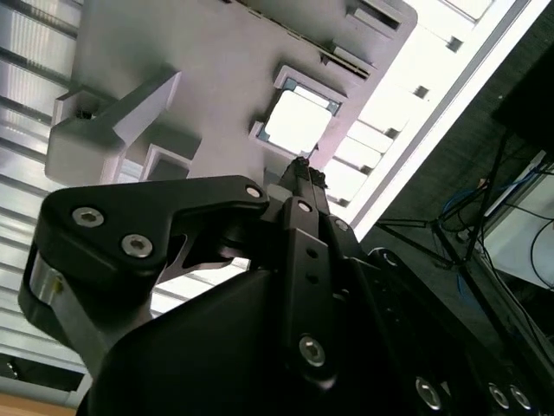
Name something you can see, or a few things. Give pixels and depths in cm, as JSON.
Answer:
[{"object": "grey fixture", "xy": [217, 79], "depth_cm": 26.6}]

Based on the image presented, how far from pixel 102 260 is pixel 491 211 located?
1.20 meters

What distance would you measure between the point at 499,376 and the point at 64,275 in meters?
0.11

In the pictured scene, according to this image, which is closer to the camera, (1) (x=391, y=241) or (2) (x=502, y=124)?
(2) (x=502, y=124)

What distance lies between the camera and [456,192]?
1.29 m

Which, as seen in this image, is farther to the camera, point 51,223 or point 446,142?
point 446,142

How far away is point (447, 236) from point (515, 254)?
0.25 m

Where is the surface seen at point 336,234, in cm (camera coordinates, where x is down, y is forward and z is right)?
(1.0, 11.8, 2.1)

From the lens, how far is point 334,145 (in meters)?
0.30

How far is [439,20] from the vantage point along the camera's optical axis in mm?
249

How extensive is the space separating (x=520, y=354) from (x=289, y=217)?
0.93m

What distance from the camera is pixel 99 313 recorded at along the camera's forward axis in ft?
0.22

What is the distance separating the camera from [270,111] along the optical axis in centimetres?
26.9

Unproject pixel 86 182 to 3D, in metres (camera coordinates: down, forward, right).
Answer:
(-0.011, 0.157, -0.087)

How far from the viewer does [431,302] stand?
4.15 inches

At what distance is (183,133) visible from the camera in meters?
0.29

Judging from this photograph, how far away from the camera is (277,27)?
0.25m

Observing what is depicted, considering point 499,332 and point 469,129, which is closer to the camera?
point 499,332
